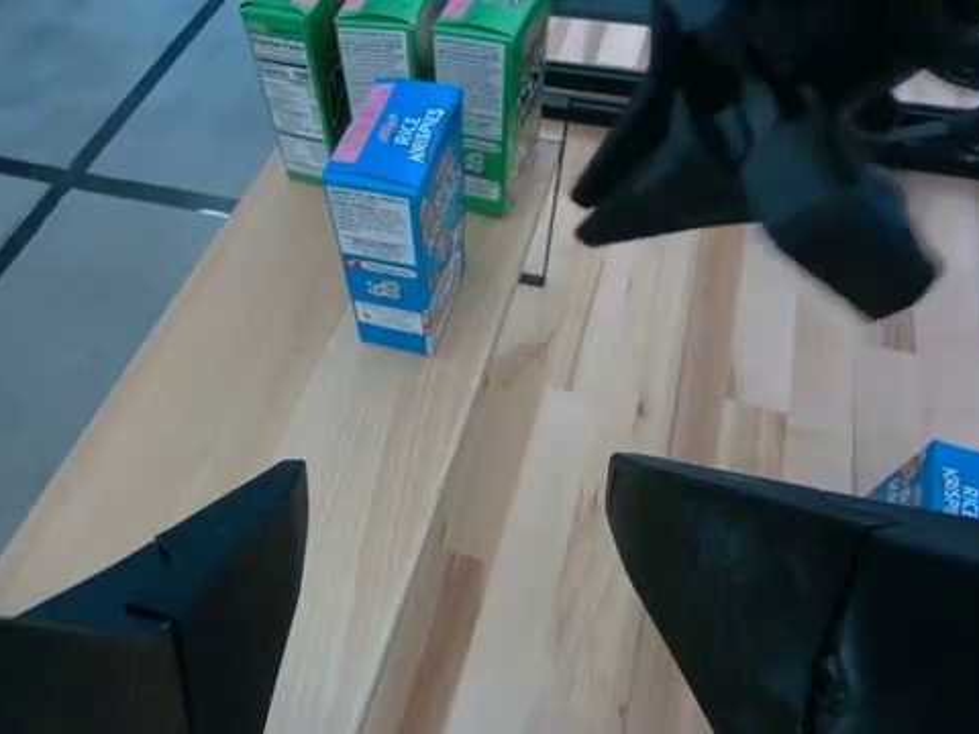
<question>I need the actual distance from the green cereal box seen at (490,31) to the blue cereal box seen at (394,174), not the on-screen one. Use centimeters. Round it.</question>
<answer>11 cm</answer>
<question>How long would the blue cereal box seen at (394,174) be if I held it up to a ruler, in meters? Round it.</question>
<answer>0.13 m</answer>
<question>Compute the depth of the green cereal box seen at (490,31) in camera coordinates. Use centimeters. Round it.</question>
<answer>32 cm</answer>
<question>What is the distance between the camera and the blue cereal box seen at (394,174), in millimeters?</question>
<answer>273 mm</answer>
